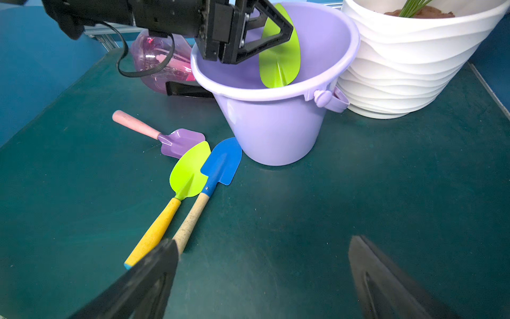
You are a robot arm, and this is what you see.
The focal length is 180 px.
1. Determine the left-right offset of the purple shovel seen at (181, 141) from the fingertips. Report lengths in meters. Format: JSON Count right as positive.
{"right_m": -0.169}
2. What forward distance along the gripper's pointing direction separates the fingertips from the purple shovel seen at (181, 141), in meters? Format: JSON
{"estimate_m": 0.297}
